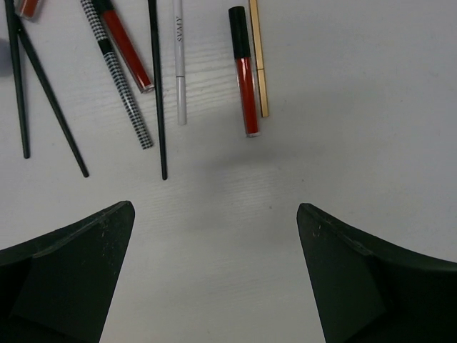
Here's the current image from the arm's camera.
If the tan pencil at column 259, row 57 were picked up and set down at the checked pencil at column 121, row 86, it would have traveled across the image to the left.
Moving the white pencil at column 180, row 64 over to the tan pencil at column 259, row 57 requires a horizontal shift in the frame to the right.
To line up with the red gloss tube at column 244, row 78, the gripper should sidestep right.
